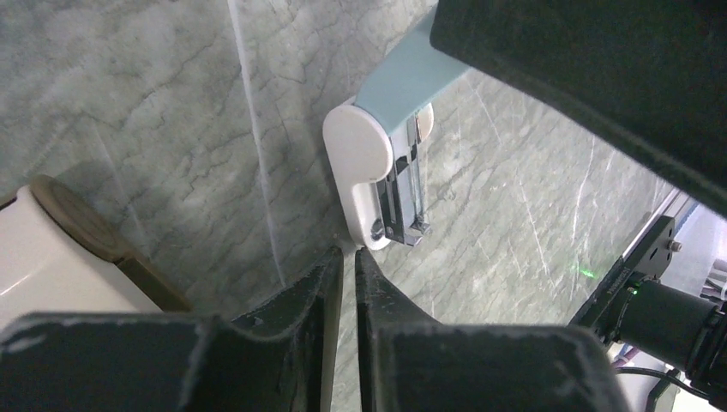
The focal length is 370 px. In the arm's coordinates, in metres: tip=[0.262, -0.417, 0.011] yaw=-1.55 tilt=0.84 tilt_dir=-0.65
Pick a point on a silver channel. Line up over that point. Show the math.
Silver channel: pixel (405, 202)
Going straight down, the gripper lands at: (340, 247)
Error right in the image ≈ 0.009 m
Error up in the image ≈ 0.024 m
Image right, in the arm's axes = (cos(yaw), sin(yaw)) = (cos(-1.55), sin(-1.55)) = (0.021, -1.000)
Image up, in the arm's axes = (-sin(yaw), cos(yaw)) = (1.000, 0.021)
Move = error right × image right + error up × image up = 0.009 × (0.021, -1.000) + 0.024 × (1.000, 0.021) = (0.024, -0.008) m
Target = tip + move = (0.262, -0.417) + (0.024, -0.008) = (0.286, -0.425) m
Length of the move = √(0.024² + (-0.008)²) = 0.025 m
Already lined up (within 0.02 m)? 0.025 ≥ 0.02, so no
